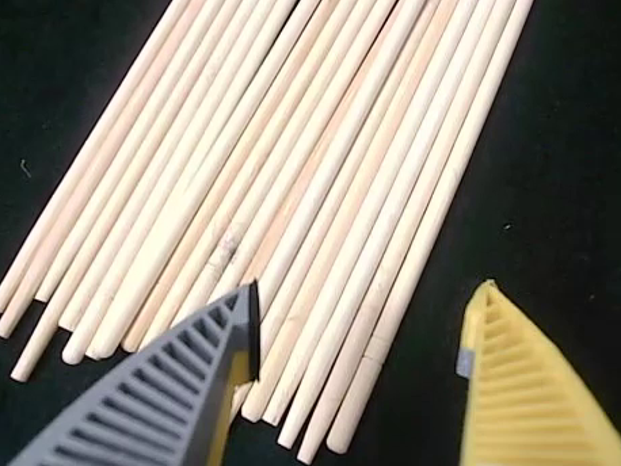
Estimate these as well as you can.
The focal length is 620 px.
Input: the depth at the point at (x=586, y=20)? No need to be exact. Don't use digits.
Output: Nineteen centimetres
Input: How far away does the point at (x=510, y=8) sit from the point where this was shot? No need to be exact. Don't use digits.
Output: Nineteen centimetres
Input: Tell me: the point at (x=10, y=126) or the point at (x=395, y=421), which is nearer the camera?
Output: The point at (x=395, y=421)
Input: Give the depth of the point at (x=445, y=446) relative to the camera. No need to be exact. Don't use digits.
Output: Fifteen centimetres
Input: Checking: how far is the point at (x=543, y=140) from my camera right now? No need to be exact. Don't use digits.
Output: Eighteen centimetres
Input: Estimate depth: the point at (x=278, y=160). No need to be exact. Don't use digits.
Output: Eighteen centimetres
